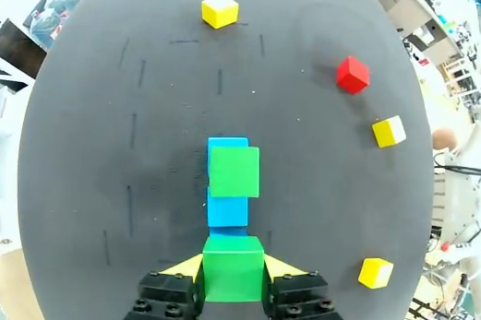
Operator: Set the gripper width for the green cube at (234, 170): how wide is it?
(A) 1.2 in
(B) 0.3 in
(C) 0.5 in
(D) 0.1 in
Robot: A
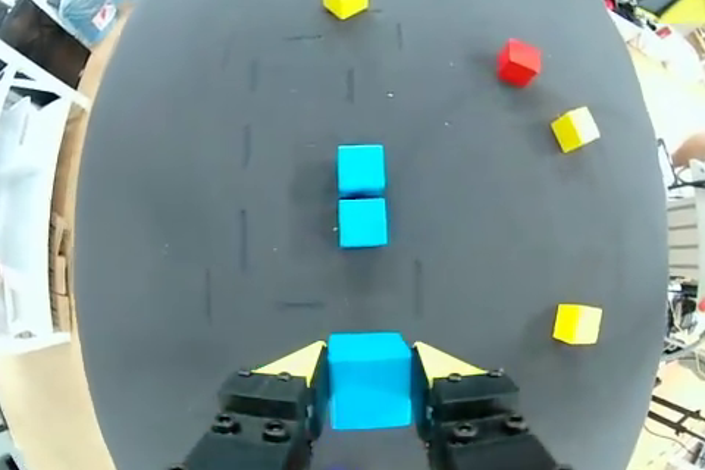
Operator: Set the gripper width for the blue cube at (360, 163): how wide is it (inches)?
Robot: 1.2 in.
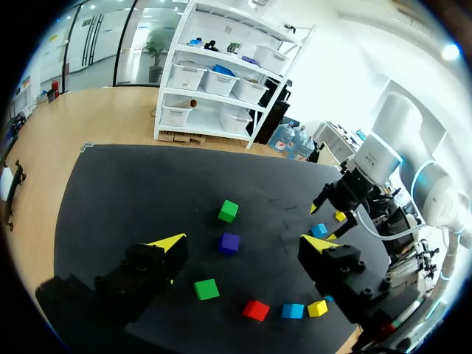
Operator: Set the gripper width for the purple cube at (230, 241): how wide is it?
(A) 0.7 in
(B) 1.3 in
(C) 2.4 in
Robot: B
